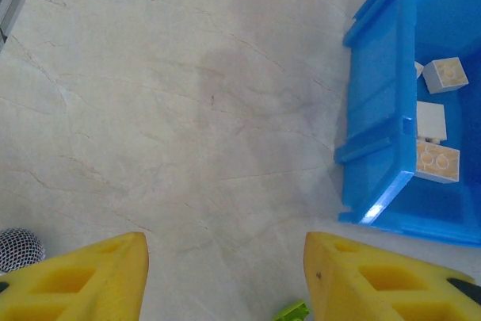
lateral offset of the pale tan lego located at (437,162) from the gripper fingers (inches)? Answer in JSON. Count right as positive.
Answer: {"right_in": 8.2}
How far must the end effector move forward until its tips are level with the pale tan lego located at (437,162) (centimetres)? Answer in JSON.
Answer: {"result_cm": 18.7}
